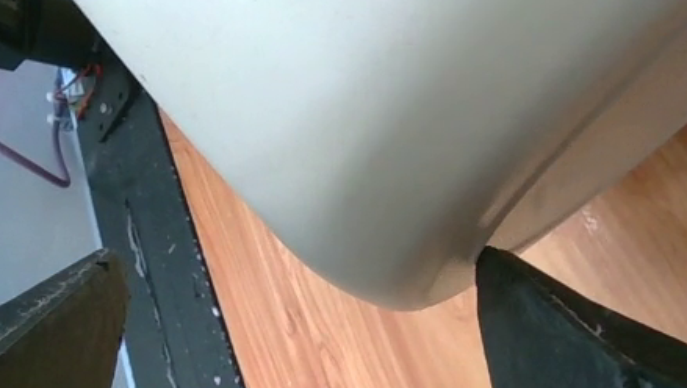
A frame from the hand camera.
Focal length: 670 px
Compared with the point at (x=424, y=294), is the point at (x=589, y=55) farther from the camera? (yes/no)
No
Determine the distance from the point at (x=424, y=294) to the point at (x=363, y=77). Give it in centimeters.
5.5
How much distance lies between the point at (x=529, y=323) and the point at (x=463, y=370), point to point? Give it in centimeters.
19.6
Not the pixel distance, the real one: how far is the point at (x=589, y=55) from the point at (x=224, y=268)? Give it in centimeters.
36.0
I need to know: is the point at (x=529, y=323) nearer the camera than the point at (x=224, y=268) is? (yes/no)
Yes
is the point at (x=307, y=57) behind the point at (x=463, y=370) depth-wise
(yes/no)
No
